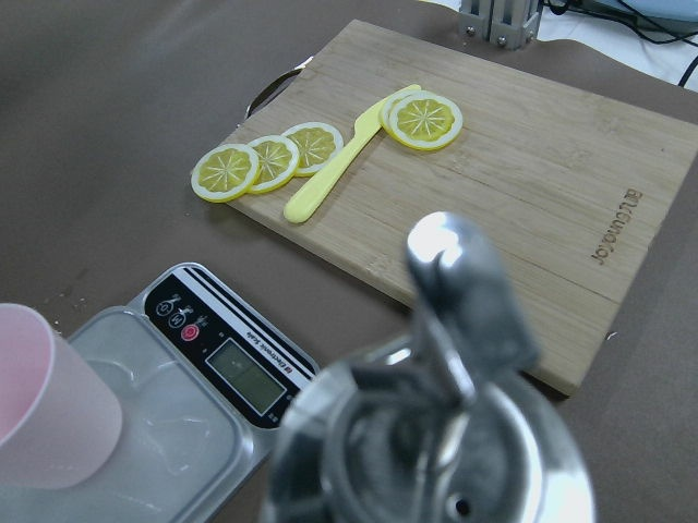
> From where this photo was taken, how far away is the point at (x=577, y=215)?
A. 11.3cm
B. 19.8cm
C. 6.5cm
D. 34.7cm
D
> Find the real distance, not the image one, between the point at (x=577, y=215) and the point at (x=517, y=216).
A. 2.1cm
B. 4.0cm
B
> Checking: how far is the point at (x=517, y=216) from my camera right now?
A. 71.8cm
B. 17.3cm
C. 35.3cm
C
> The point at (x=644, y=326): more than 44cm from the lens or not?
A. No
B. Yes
A
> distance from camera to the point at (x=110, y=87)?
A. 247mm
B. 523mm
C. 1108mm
B
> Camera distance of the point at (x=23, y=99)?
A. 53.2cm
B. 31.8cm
A
